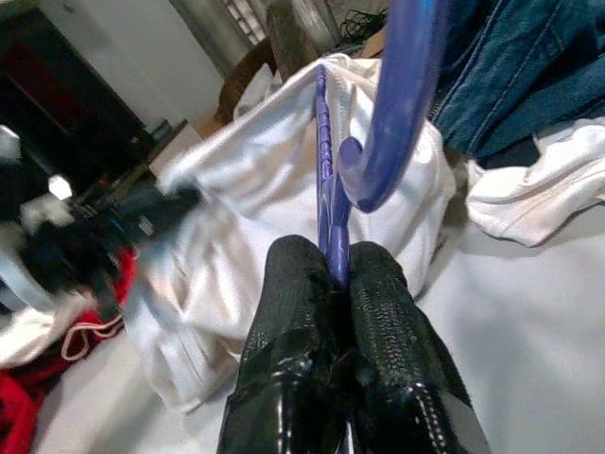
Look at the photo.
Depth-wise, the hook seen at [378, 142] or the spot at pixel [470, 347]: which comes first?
The hook seen at [378, 142] is closest.

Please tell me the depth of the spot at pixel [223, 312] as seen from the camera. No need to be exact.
0.24 metres from the camera.

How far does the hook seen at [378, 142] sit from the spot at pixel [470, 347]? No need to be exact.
They're about 0.19 metres apart.

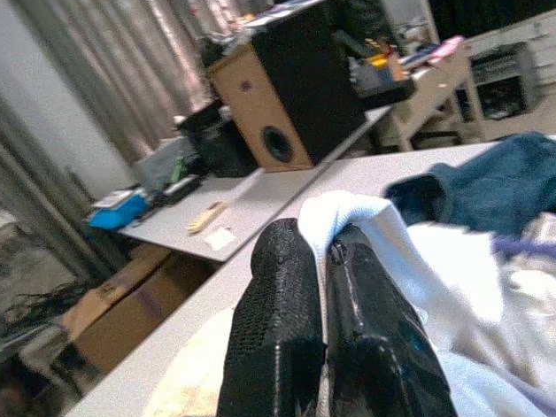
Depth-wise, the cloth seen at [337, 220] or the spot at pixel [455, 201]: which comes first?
The cloth seen at [337, 220] is closest.

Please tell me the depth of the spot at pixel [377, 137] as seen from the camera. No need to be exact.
1.12 metres from the camera.

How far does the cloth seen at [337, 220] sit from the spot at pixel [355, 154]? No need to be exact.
They're about 0.95 metres apart.

